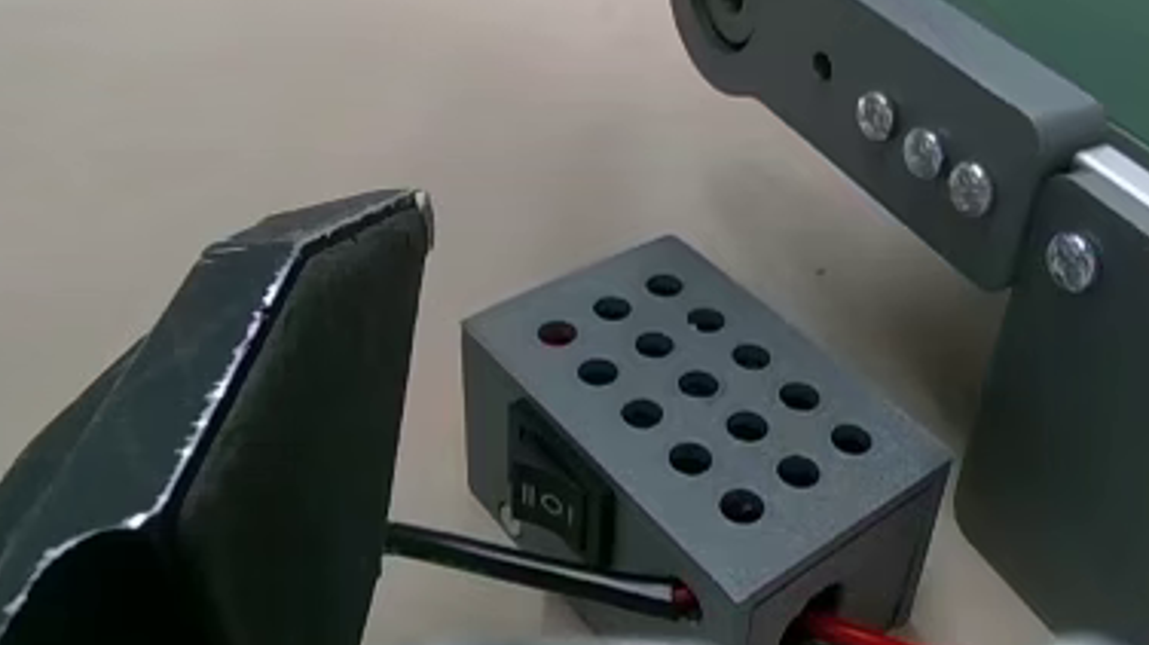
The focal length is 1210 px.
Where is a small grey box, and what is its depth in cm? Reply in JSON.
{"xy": [658, 429], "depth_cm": 15.8}
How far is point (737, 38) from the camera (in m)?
0.207
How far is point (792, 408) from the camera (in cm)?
17.0
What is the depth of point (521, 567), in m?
0.155
